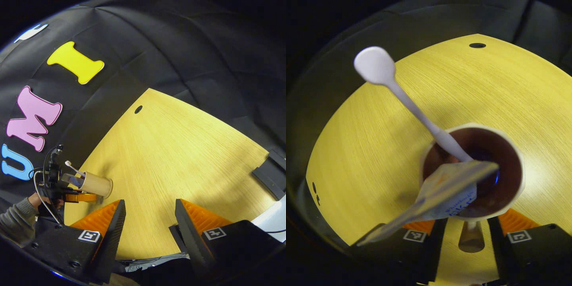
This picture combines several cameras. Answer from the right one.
Pixel column 378, row 163 sits 22.8 centimeters from the camera.
The range from the camera to pixel column 473, row 96 is 20.7 centimeters.
As far as I can tell, pixel column 425, row 229 is 8.3 centimeters from the camera.
Relative to the camera, pixel column 384, row 134 sits at a depth of 24.1 centimeters.
Of the two, pixel column 453, row 51 and pixel column 385, row 216, the farther is pixel column 453, row 51.
The camera sees pixel column 442, row 74 at a depth of 24.6 centimeters.
The 3D distance between pixel column 378, row 163 and pixel column 473, row 96 comes to 22.2 centimeters.
Going straight from pixel column 425, row 229 to pixel column 385, row 216 covers 16.0 centimeters.
